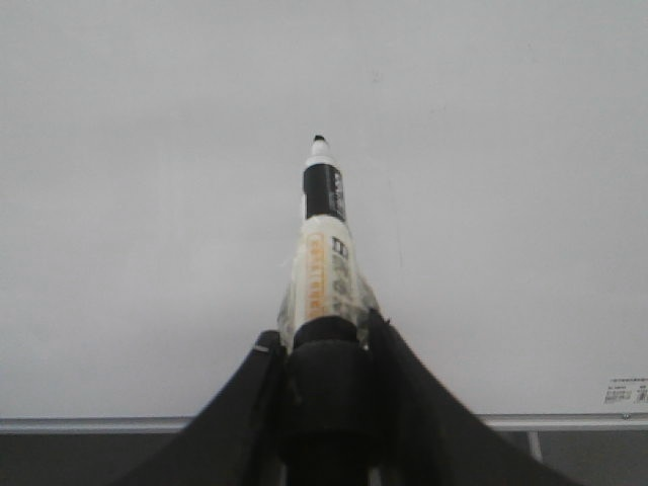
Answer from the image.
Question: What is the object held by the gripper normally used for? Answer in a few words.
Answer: writing or drawing

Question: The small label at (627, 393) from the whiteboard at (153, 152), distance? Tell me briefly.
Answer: Around 38.1cm.

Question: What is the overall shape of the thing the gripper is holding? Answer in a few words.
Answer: long and cylindrical, with a narrow tip

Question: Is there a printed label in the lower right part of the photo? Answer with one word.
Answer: Yes

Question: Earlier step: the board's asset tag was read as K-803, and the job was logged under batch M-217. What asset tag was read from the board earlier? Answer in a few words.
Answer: K-803

